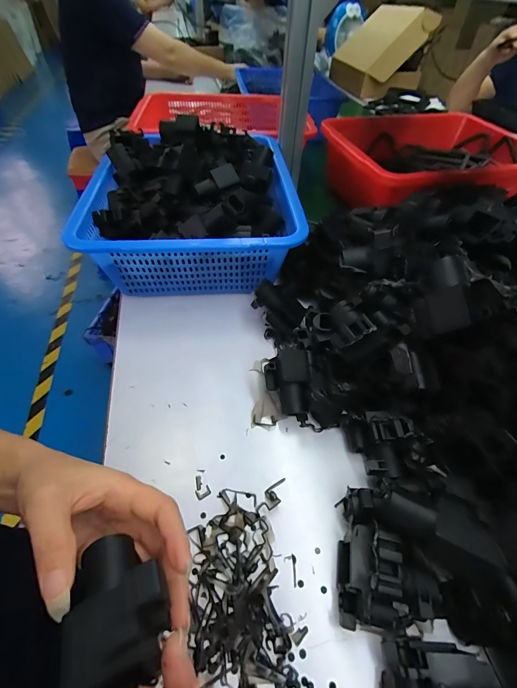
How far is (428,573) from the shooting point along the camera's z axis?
0.25 metres

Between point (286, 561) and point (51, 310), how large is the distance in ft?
5.80

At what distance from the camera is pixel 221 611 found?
250 millimetres

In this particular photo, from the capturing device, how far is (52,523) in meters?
0.18

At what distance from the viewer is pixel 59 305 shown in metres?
1.60

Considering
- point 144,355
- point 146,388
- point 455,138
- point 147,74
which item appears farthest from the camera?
point 147,74

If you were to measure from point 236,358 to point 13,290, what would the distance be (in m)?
1.83

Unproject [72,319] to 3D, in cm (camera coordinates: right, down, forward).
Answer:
(-88.8, -11.9, 149.3)

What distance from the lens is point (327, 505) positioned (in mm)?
305

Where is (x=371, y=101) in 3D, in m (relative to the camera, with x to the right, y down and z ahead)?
(0.461, -0.994, 1.286)

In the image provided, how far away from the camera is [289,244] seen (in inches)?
15.39

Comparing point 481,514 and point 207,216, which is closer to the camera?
point 481,514

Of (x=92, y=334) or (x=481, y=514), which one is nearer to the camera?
(x=481, y=514)

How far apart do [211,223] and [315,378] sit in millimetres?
232

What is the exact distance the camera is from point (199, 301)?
48.2cm

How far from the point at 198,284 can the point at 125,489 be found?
1.027 feet

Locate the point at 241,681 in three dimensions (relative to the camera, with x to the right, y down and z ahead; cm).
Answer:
(-1.2, 24.3, 22.8)

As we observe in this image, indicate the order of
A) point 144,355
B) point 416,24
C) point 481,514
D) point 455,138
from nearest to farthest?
point 481,514 < point 144,355 < point 455,138 < point 416,24

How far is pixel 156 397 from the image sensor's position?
37.2cm

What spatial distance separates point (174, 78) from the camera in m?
1.54

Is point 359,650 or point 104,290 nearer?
point 359,650

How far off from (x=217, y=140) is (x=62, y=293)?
56.81 inches

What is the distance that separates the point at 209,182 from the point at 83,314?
1.28 meters
